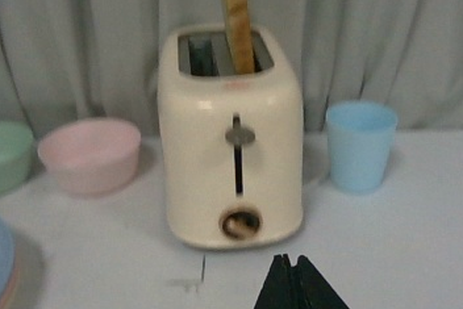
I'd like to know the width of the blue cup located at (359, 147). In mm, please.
67
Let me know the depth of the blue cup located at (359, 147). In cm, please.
55.8
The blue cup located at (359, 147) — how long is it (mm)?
105
